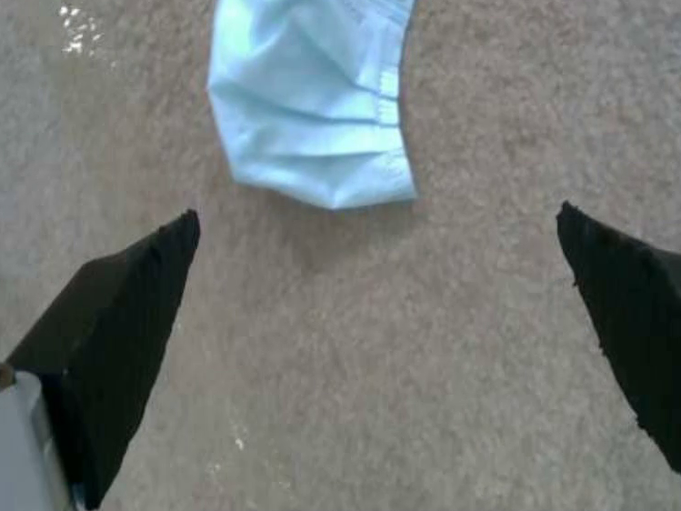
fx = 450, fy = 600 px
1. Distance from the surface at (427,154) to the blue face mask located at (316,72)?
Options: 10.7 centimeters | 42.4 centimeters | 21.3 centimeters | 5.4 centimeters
5.4 centimeters
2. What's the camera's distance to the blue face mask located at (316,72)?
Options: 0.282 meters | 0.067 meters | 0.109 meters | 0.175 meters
0.175 meters
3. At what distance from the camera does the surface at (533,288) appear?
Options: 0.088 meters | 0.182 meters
0.182 meters
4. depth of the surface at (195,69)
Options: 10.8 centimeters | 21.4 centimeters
21.4 centimeters
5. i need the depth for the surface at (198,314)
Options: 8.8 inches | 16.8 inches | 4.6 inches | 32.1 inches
8.8 inches
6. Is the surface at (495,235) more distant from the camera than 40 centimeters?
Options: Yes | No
No
